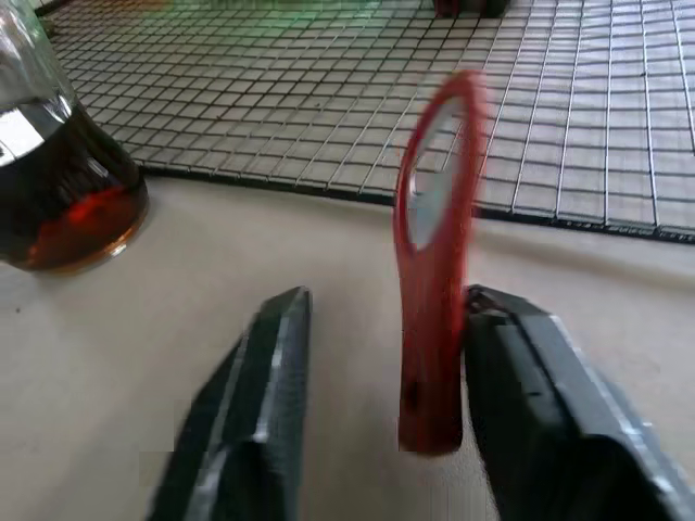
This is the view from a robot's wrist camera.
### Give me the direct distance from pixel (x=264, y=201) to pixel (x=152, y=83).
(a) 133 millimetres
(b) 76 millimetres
(a) 133 millimetres

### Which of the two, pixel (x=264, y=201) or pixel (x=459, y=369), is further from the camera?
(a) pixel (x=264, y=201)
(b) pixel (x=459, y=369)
(a) pixel (x=264, y=201)

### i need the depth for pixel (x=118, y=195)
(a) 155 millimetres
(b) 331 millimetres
(a) 155 millimetres

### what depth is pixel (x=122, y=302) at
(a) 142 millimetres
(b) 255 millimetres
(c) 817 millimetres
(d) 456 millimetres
(a) 142 millimetres

